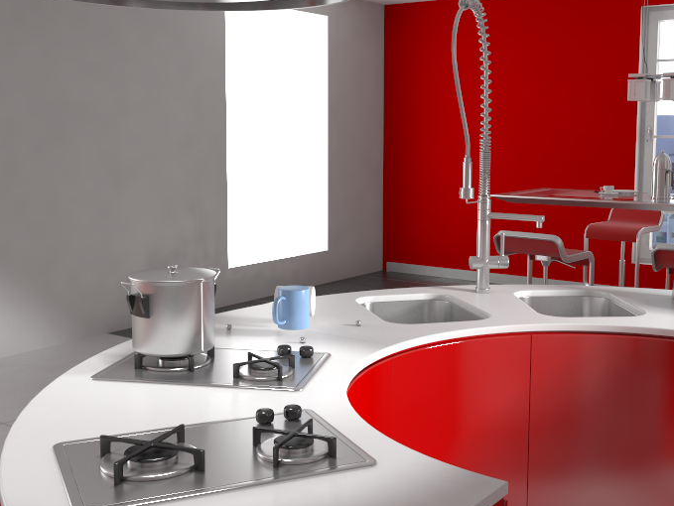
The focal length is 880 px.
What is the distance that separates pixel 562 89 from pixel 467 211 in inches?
56.2

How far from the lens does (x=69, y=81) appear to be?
568cm

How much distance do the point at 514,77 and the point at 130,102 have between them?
136 inches

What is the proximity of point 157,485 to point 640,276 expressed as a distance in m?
6.58

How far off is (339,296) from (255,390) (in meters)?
1.01

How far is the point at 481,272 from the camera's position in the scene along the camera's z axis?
9.20 ft

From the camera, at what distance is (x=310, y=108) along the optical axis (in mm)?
7991

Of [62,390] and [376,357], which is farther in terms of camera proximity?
[376,357]

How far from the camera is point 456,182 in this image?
8187 millimetres

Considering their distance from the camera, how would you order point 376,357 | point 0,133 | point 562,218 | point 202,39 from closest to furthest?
1. point 376,357
2. point 0,133
3. point 202,39
4. point 562,218

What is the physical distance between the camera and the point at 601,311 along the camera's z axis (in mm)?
2846

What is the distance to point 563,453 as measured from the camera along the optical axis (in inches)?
95.3

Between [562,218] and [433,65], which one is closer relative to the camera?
[562,218]

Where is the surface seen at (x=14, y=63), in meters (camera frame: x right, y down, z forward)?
(-1.95, -1.15, 5.36)

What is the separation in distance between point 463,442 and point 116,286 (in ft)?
13.9

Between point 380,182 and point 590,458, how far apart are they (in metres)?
6.37

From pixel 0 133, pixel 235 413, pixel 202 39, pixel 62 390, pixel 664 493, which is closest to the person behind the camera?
pixel 235 413

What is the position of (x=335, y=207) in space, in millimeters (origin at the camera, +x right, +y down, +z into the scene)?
(-17, -416, 8083)

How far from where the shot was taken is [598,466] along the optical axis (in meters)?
2.41

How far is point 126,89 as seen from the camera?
6.05 m

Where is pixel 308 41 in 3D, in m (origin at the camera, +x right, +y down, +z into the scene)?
(-0.26, -1.92, 7.91)

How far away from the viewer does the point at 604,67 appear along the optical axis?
23.7 feet
